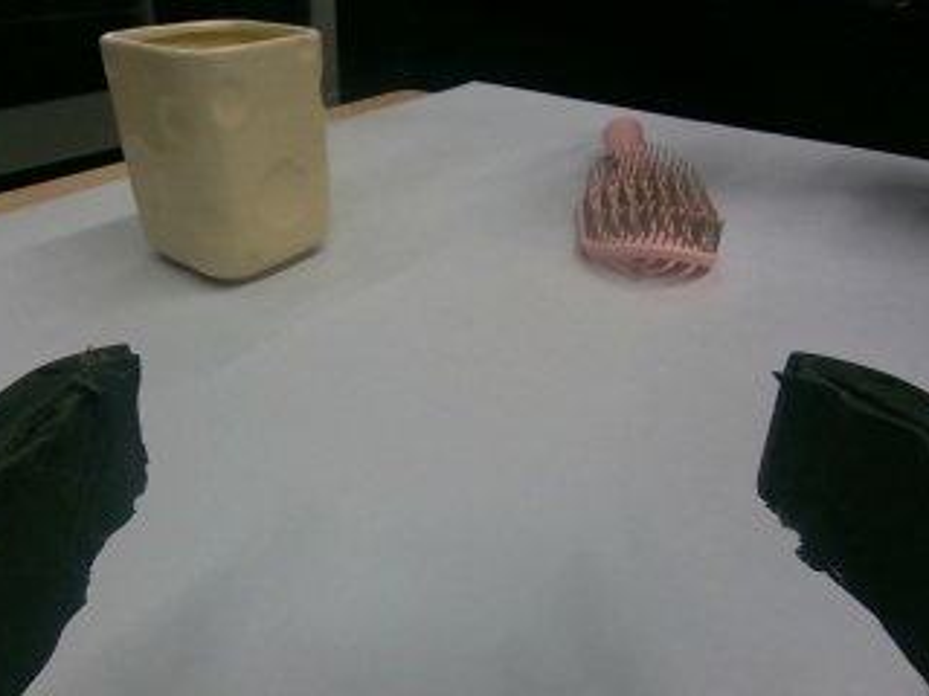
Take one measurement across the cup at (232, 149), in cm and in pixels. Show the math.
Physical size ≈ 9.7 cm
Edge pixels: (126, 156), (326, 144)
Size in pixels = √((326 - 126)² + (156 - 144)²) = 200 px
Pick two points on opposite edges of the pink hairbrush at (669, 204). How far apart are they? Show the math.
Physical size ≈ 7.7 cm
Edge pixels: (588, 186), (719, 216)
Size in pixels = √((719 - 588)² + (216 - 186)²) = 134 px
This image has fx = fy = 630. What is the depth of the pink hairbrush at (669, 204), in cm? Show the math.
Distance = focal length × physical size / size in pixels = 630 × 7.7 / 134 = 36.2 cm
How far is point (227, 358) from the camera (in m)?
0.267
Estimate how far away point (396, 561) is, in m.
0.183
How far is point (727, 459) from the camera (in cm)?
21.9
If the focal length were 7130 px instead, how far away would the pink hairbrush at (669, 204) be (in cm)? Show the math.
Distance = focal length × physical size / size in pixels = 7130 × 7.7 / 134 = 409.7 cm
